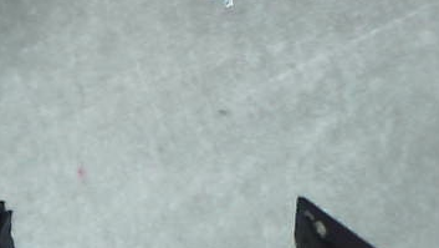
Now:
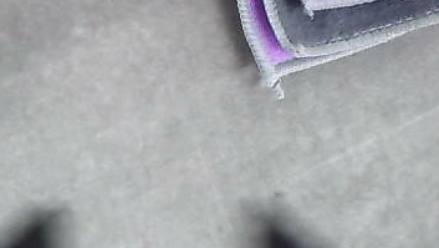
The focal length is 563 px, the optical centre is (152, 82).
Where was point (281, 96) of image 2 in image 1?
[230, 4]
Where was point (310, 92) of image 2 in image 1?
[259, 4]
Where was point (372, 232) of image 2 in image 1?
[322, 150]
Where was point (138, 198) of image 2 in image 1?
[71, 117]
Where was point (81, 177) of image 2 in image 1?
[7, 95]
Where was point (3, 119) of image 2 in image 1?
out of view
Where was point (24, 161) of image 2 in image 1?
out of view
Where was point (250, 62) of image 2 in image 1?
out of view
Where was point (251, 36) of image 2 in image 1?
out of view
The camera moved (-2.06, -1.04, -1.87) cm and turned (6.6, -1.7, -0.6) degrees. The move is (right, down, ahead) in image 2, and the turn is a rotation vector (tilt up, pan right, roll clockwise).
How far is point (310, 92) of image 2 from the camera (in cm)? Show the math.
In image 1: (259, 4)
Lens distortion: small
Without the rotation = (259, 4) rotated by (-6.6, 1.7, 0.6) degrees = (276, 70)
Disparity in x = 276 - 310 = -34 px
Pixels from centre = 276 - 152 = 124 px
Depth = (focal length * move right - pixels from centre * move ahead) / disparity = (563 * (-2.06) - 124 * (-1.87)) / (-34) = (-1159.78 - (-231.88)) / (-34) = -927.9 / (-34) = 27.3 cm
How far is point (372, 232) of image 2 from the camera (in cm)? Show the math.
In image 1: (322, 150)
Lens distortion: small
Without the rotation = (322, 150) rotated by (-6.6, 1.7, 0.6) degrees = (343, 220)
Disparity in x = 343 - 372 = -29 px
Pixels from centre = 343 - 152 = 191 px
Depth = (focal length * move right - pixels from centre * move ahead) / disparity = (563 * (-2.06) - 191 * (-1.87)) / (-29) = (-1159.78 - (-357.17)) / (-29) = -802.61 / (-29) = 27.7 cm
